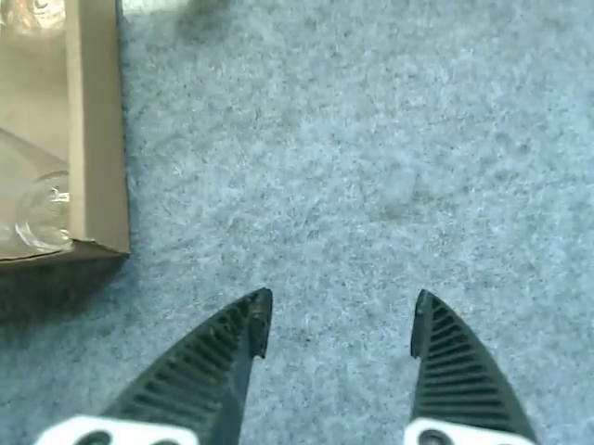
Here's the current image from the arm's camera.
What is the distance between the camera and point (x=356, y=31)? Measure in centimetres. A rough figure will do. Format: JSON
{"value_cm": 20}
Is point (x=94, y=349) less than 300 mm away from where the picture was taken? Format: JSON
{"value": true}
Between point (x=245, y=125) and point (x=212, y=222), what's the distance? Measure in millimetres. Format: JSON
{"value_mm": 47}
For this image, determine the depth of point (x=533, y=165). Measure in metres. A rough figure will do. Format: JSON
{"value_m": 0.19}
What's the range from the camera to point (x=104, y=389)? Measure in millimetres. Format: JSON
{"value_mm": 173}
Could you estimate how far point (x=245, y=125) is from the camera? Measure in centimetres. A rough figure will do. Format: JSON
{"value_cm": 19}
